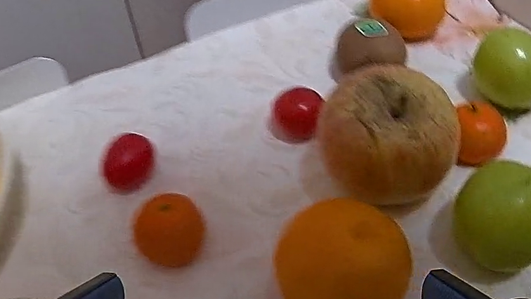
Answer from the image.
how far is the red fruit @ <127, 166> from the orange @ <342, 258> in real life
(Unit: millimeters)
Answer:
Around 141 millimeters.
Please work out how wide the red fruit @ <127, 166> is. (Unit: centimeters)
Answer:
Maybe 3.0 centimeters.
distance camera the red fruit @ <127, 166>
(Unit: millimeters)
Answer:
That's 260 millimeters.
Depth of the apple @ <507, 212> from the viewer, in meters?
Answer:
Roughly 0.186 meters from the viewpoint.
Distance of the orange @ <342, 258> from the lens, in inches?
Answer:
Close to 7.0 inches.
